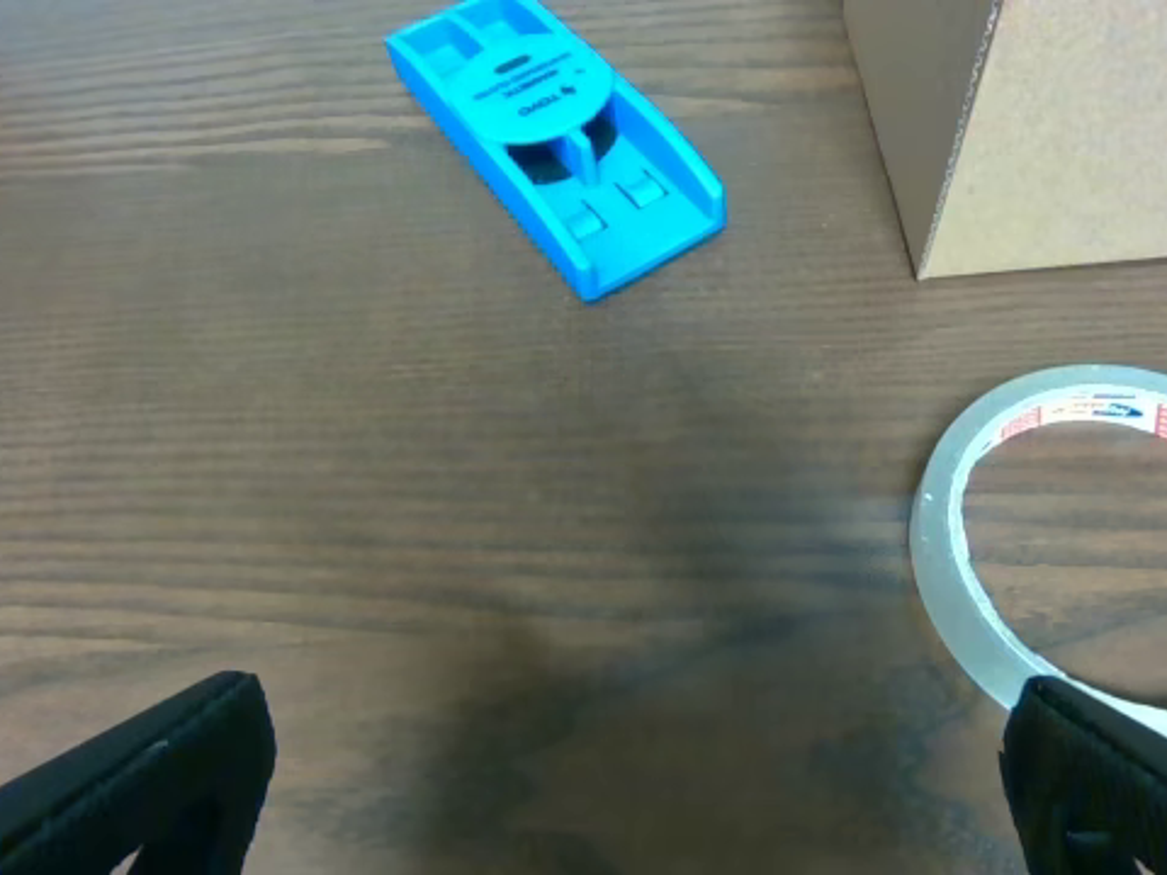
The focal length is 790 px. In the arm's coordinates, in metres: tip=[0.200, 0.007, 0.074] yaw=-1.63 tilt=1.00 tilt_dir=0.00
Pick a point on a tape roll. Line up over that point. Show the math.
Tape roll: pixel (1151, 402)
Where the gripper would land: (664, 801)
Offset right in the picture: about 0.122 m
Offset up in the picture: about 0.086 m
Picture right, in the arm's axes = (cos(yaw), sin(yaw)) = (cos(-1.63), sin(-1.63)) = (-0.059, -0.998)
Picture up, in the arm's axes = (-sin(yaw), cos(yaw)) = (0.998, -0.059)
Move = offset right * picture right + offset up * picture up = 0.122 * (-0.059, -0.998) + 0.086 * (0.998, -0.059) = (0.079, -0.127) m
Goal = tip + move = (0.200, 0.007) + (0.079, -0.127) = (0.279, -0.120) m
Length of the move = sqrt(0.079^2 + (-0.127)^2) = 0.150 m
Lined up already (within 0.02 m)? 0.150 >= 0.02, so no
